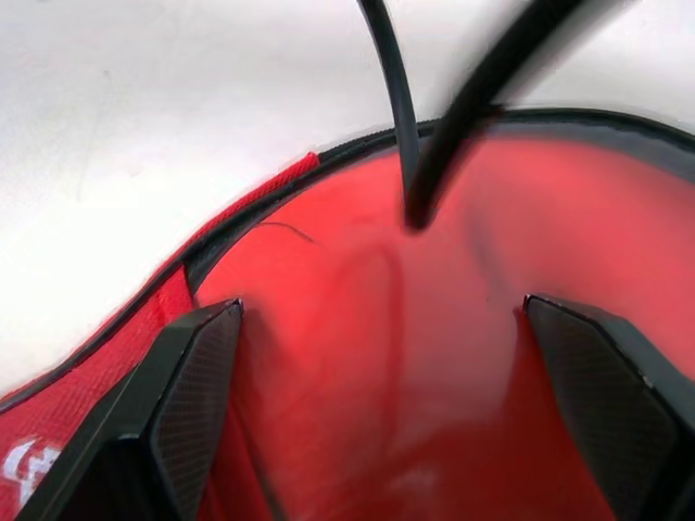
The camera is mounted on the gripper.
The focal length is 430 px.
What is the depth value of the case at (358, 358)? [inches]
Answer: 3.8in
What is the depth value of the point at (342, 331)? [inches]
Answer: 3.9in
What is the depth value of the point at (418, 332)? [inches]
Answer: 3.9in
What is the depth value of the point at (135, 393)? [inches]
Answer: 2.5in
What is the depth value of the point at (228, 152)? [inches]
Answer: 5.5in
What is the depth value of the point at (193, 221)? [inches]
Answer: 5.0in
